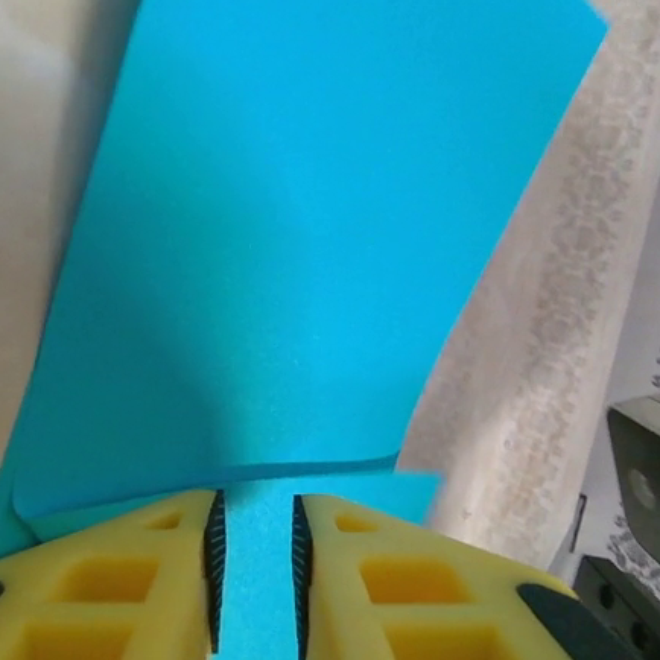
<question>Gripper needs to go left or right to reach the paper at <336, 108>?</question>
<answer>It's right for the paper at <336, 108>.</answer>
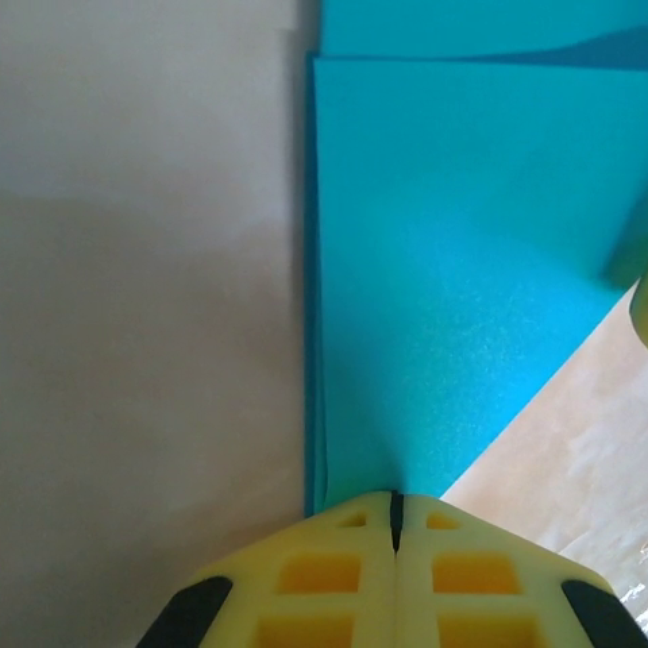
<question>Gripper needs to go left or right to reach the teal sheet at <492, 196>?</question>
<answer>It's right for the teal sheet at <492, 196>.</answer>
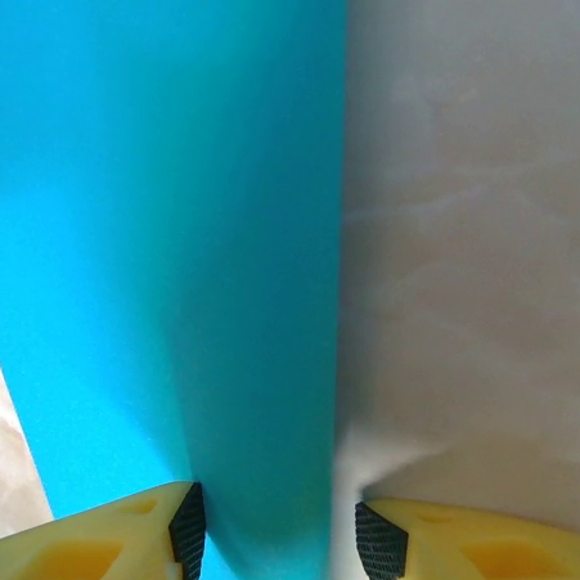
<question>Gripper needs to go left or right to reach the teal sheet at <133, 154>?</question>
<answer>It's left for the teal sheet at <133, 154>.</answer>
